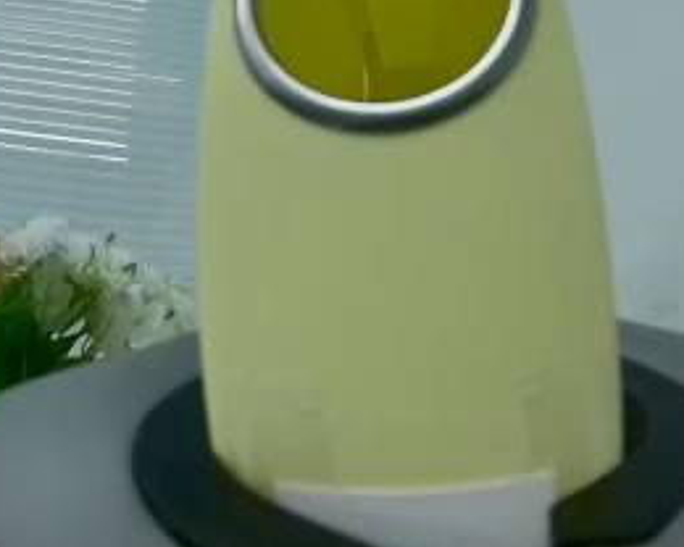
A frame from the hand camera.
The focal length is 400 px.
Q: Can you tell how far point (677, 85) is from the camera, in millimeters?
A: 430 mm
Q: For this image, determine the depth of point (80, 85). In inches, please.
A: 22.8 in
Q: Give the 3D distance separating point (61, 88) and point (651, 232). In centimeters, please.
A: 100.0 cm
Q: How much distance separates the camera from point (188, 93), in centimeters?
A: 63.0 cm
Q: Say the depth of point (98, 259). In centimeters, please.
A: 30.7 cm
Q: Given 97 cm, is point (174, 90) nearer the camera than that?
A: yep
